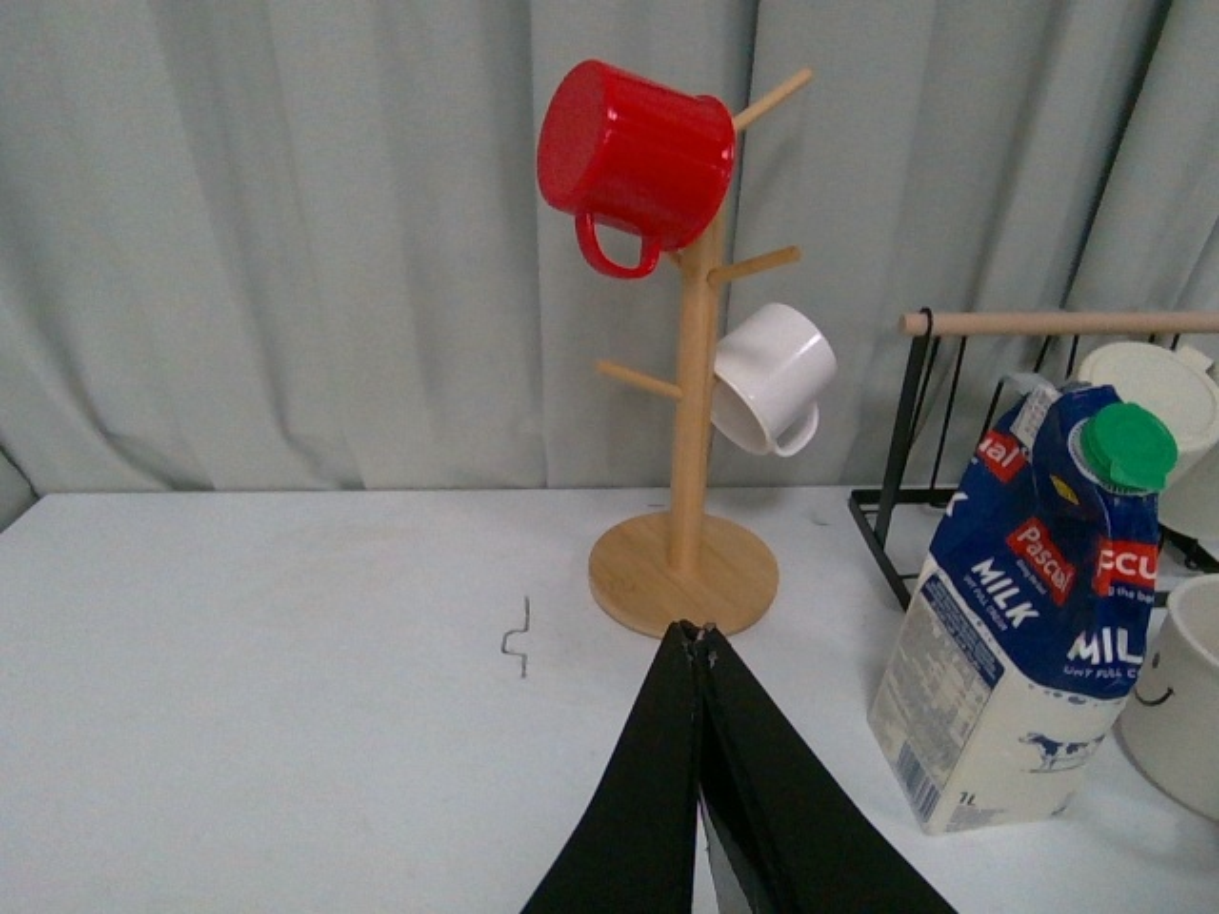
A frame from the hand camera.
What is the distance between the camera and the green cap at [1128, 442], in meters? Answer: About 0.257 m.
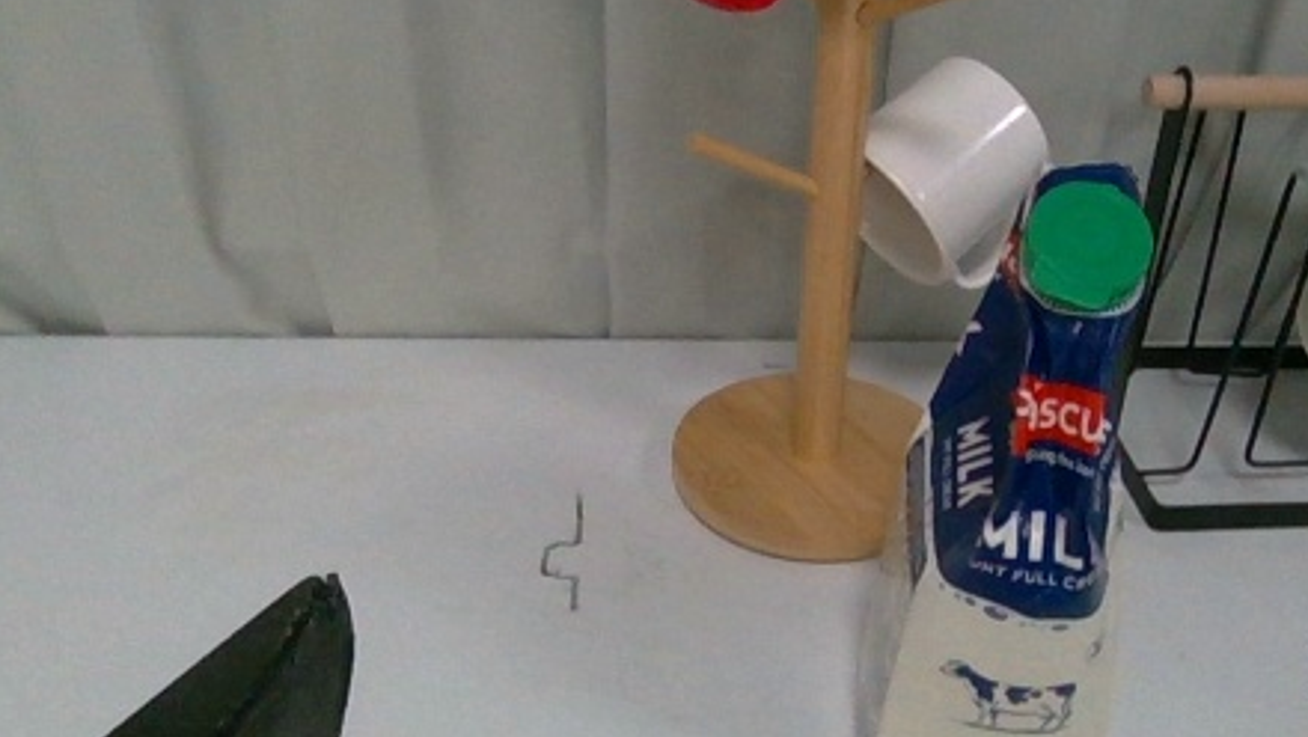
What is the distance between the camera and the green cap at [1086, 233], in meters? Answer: About 0.276 m.
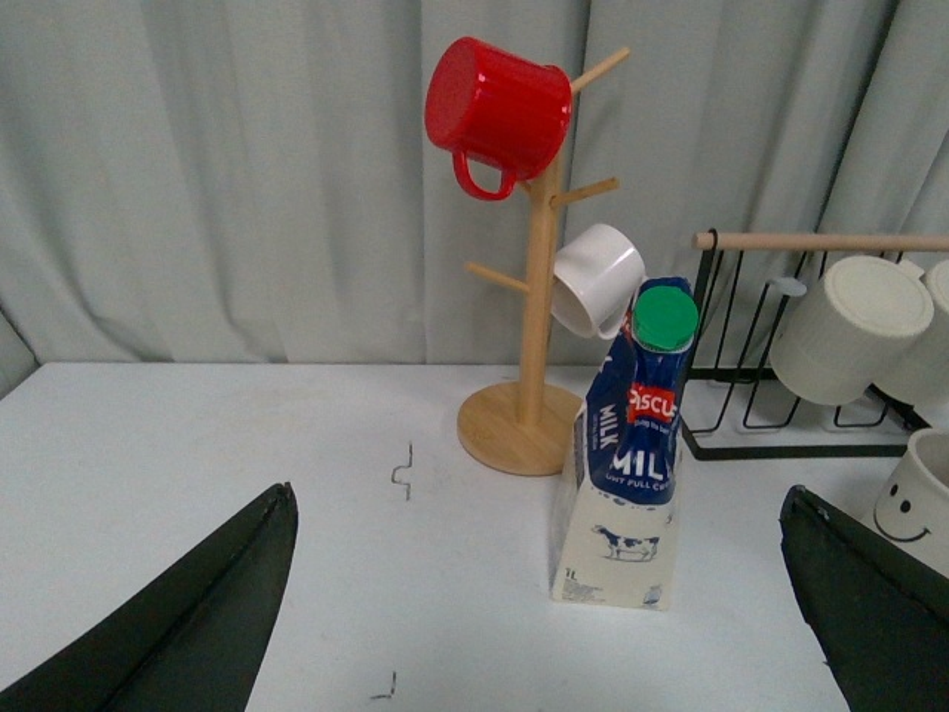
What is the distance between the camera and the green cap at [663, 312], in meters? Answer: About 0.275 m.
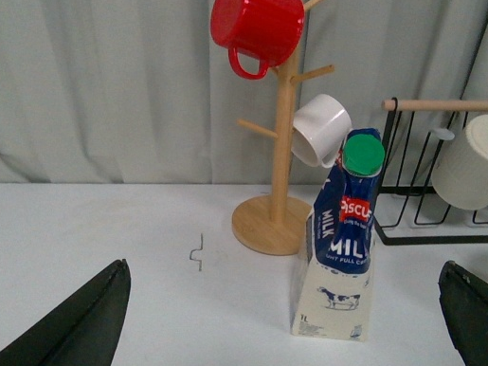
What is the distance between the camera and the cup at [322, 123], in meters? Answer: About 0.447 m.
